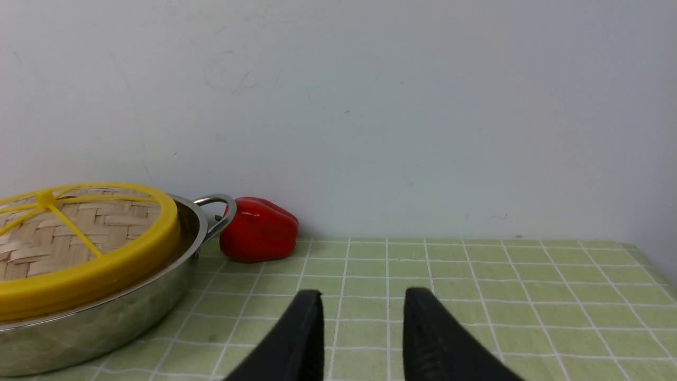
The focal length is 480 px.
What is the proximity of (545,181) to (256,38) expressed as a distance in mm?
367

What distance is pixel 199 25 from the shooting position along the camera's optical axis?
514 millimetres

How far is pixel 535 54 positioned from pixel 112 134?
0.488m

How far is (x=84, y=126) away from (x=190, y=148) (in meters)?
0.126

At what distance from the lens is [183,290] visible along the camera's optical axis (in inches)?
18.02

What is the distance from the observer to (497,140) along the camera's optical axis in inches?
21.57

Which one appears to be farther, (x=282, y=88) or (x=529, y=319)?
(x=282, y=88)

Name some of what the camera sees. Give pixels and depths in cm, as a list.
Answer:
- lid (79, 238): 40.5 cm

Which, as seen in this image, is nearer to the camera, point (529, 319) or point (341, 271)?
point (529, 319)

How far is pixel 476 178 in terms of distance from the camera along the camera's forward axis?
1.870 feet

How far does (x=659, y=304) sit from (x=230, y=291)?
429 millimetres

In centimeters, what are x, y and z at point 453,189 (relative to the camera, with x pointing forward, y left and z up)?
(57.7, -12.6, 1.2)

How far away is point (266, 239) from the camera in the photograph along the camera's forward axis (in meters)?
0.538

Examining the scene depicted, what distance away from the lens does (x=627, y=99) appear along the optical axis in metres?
0.520

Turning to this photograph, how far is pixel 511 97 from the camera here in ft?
1.725

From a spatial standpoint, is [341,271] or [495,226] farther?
[495,226]

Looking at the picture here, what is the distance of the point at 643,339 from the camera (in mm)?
425

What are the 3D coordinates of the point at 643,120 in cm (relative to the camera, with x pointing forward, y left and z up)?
(52.8, -32.3, 8.6)
